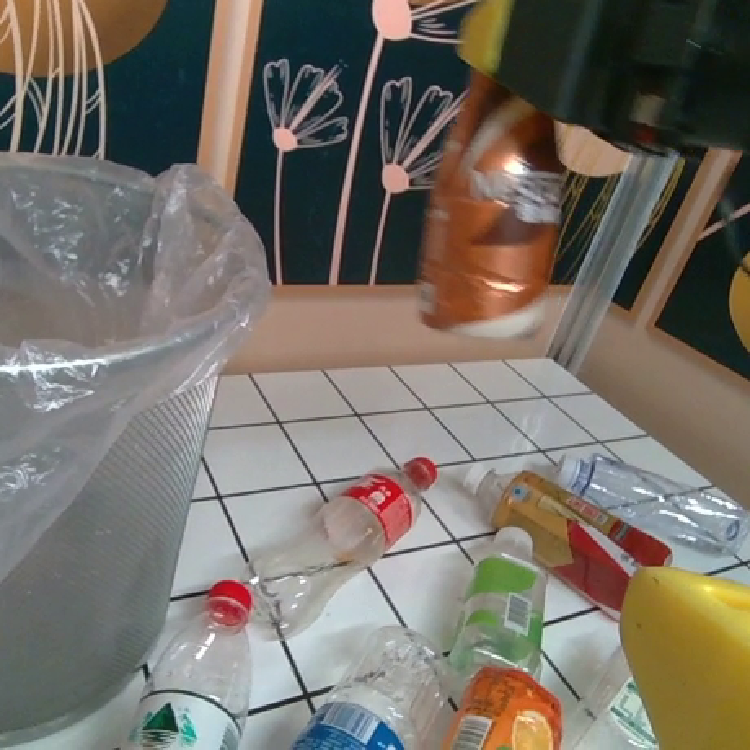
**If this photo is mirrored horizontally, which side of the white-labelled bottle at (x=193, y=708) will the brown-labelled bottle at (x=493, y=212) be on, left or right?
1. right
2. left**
2

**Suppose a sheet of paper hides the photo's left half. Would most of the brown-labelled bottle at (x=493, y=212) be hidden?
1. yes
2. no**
2

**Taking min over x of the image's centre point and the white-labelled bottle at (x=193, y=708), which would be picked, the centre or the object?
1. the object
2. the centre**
1

